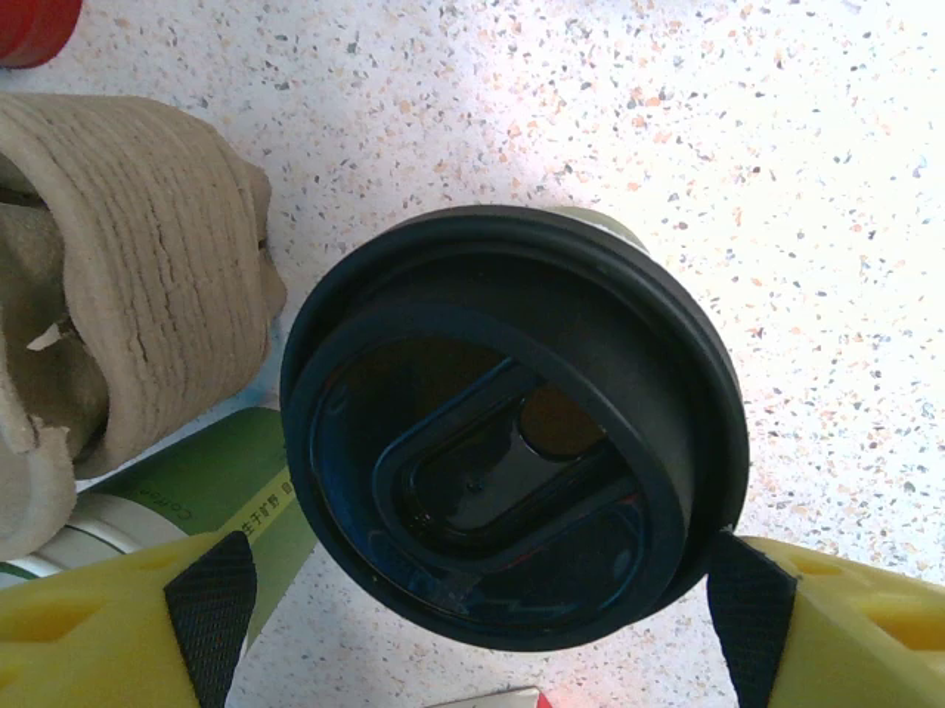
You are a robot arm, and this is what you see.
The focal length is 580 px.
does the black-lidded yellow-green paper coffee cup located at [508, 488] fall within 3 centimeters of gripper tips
Yes.
